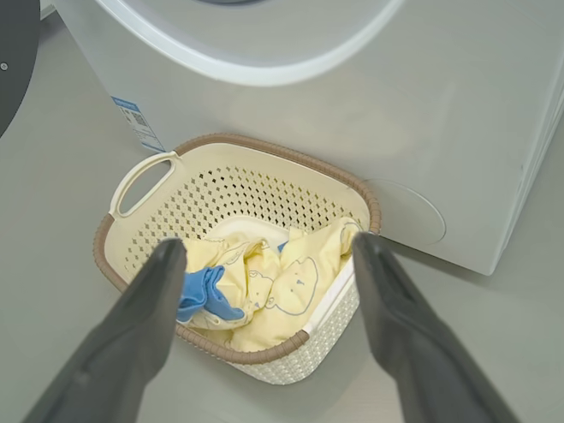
camera depth of the surface at (x=322, y=32):
36 centimetres
distance camera to the surface at (x=197, y=384):
49 centimetres
depth reading for the surface at (x=202, y=23):
44 centimetres
closest between the surface at (x=117, y=82) and the surface at (x=279, y=68):
the surface at (x=279, y=68)
farther one between the surface at (x=255, y=224) and the surface at (x=271, y=119):
the surface at (x=255, y=224)
